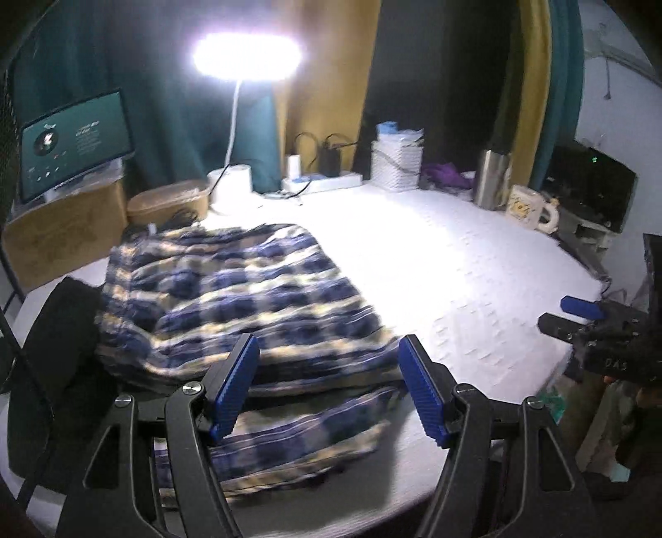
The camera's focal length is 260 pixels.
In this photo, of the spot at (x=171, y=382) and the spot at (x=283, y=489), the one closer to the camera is the spot at (x=283, y=489).
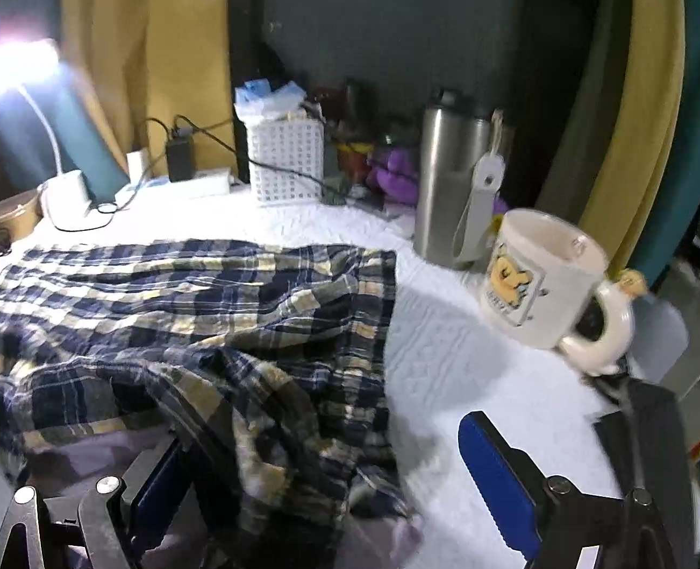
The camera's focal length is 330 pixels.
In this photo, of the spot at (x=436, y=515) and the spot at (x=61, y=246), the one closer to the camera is the spot at (x=436, y=515).
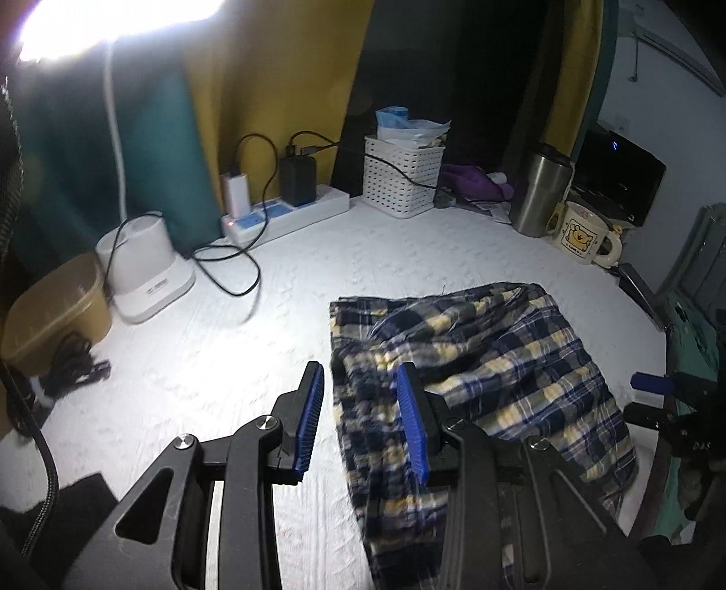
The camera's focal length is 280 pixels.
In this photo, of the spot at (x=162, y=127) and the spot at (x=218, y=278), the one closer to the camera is the spot at (x=162, y=127).
